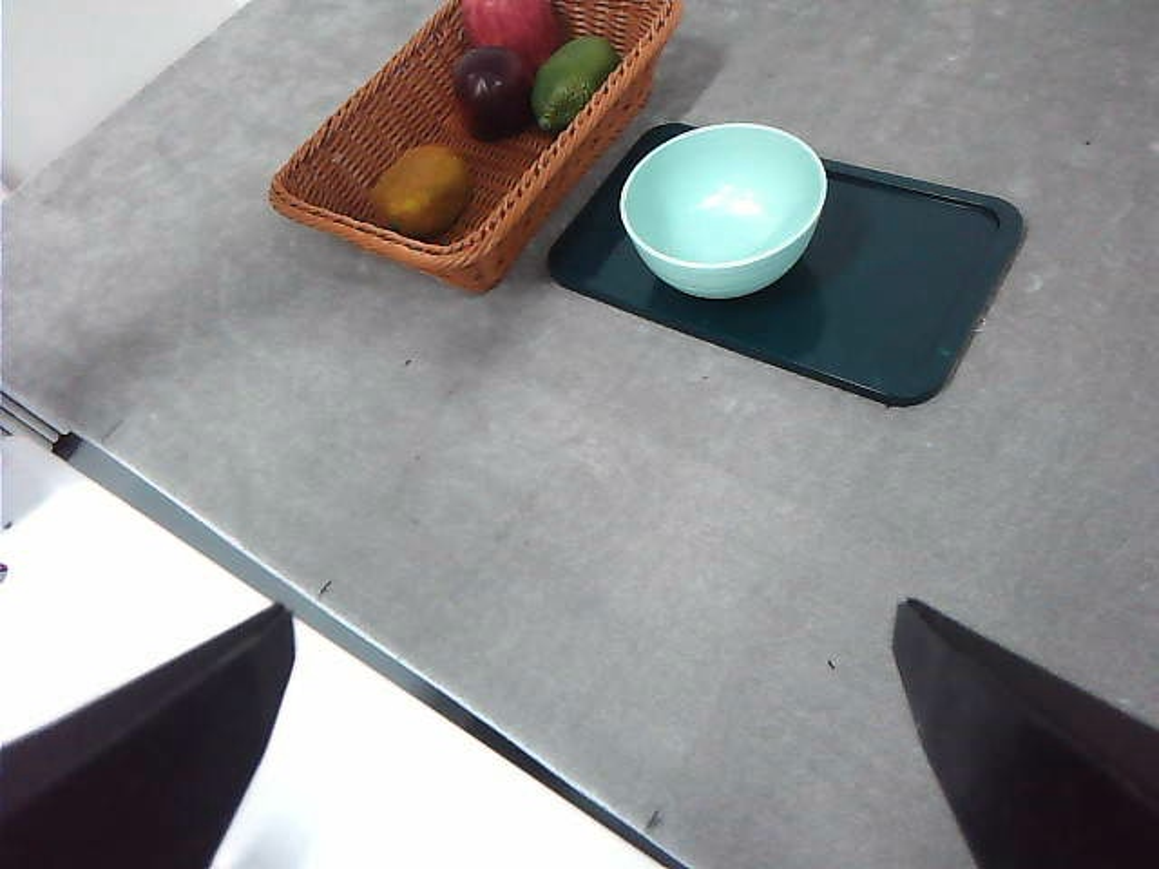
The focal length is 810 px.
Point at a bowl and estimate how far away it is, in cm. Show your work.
Pixel: (721, 203)
Edges: (656, 274), (794, 136)
Apparent span = sqrt((794 - 656)^2 + (274 - 136)^2) = 195 px
True span ≈ 12.1 cm
Distance from the camera = focal length * true span / apparent span = 810 * 12.1 / 195 = 50.3 cm
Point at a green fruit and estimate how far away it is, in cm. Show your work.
Pixel: (573, 73)
Edges: (534, 115), (607, 42)
Apparent span = sqrt((607 - 534)^2 + (115 - 42)^2) = 103 px
True span ≈ 7.6 cm
Distance from the camera = focal length * true span / apparent span = 810 * 7.6 / 103 = 59.8 cm
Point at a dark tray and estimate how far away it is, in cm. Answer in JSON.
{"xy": [882, 299], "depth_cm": 49.0}
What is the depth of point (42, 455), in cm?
55.4
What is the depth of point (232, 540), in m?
0.487
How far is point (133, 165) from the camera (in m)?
0.723
